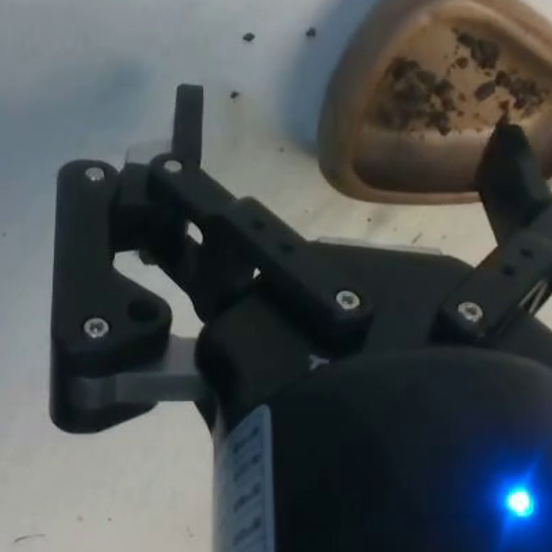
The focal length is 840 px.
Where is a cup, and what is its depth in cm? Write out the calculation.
Position in the image: (462, 86)
Edge pixels: (408, 203), (530, 8)
Span in the image = √((530 − 408)² + (203 − 8)²) = 230 px
True span ≈ 7.3 cm
Depth = focal length × true span / span in the image = 840 × 7.3 / 230 = 26.7 cm
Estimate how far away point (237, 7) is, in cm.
25.2
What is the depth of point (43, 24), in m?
0.250
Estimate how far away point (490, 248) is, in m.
0.324
